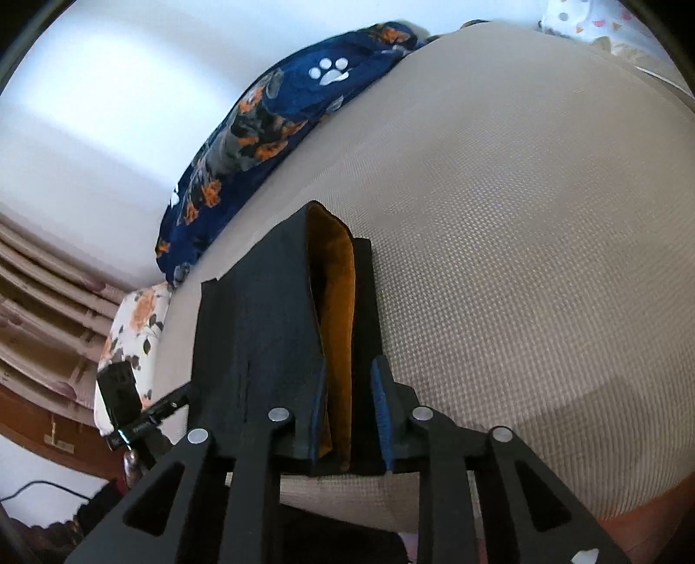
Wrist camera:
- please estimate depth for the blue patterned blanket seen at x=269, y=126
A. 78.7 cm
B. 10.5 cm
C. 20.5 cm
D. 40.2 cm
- D
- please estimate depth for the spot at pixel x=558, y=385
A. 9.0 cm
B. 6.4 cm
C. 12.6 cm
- A
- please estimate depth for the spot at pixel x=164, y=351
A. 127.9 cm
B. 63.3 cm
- B
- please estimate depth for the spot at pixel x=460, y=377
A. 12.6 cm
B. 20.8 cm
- A
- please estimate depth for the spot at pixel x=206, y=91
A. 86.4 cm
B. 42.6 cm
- B
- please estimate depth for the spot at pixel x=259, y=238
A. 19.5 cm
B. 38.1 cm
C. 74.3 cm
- B
